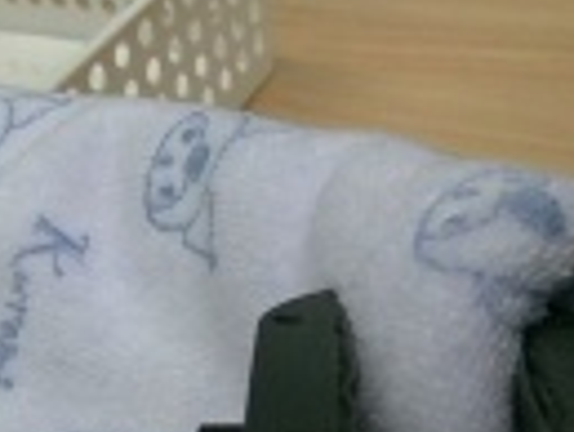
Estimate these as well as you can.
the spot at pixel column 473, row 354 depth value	9 centimetres.
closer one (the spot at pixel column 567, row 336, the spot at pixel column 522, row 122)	The spot at pixel column 567, row 336.
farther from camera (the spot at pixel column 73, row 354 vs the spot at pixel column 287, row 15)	The spot at pixel column 287, row 15.
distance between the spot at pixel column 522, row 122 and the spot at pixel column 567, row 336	31 centimetres.
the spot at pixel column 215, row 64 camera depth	39 centimetres.
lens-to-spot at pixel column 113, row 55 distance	33 centimetres.
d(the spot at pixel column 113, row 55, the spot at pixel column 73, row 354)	22 centimetres.
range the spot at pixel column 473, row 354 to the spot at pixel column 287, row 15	42 centimetres.
